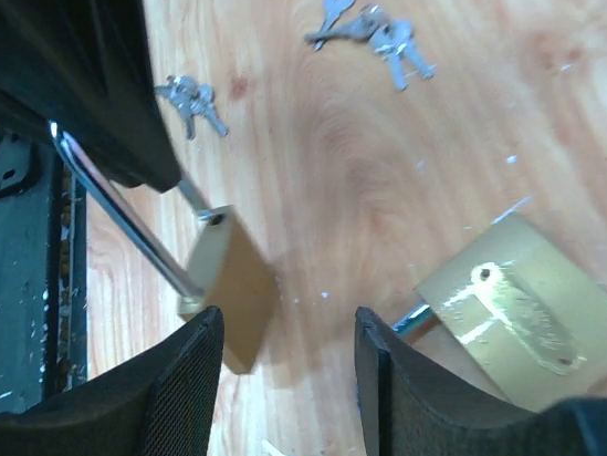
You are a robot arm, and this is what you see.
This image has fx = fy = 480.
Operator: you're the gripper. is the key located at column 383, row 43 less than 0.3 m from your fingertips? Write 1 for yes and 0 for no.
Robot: 1
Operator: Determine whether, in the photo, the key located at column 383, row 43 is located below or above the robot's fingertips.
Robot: Above.
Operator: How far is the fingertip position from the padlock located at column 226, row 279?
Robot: Roughly 0.041 m.
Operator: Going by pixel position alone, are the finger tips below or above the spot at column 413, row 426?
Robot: Above.
